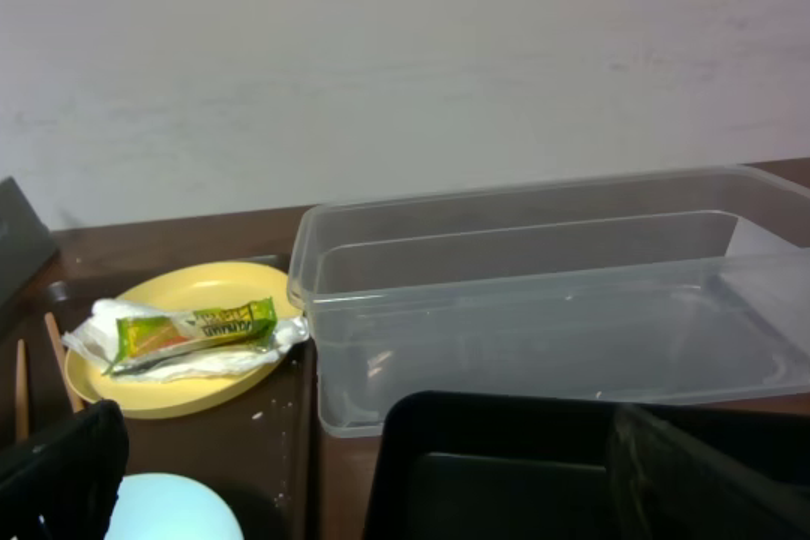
[request] How far ahead of your fingertips is the light blue bowl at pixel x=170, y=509, counting only the way the gripper faces?
(A) 100 mm (B) 60 mm
[reply] (A) 100 mm
[request] Left of the end effector or right of it, where's the light blue bowl?
(A) right (B) left
[reply] (B) left
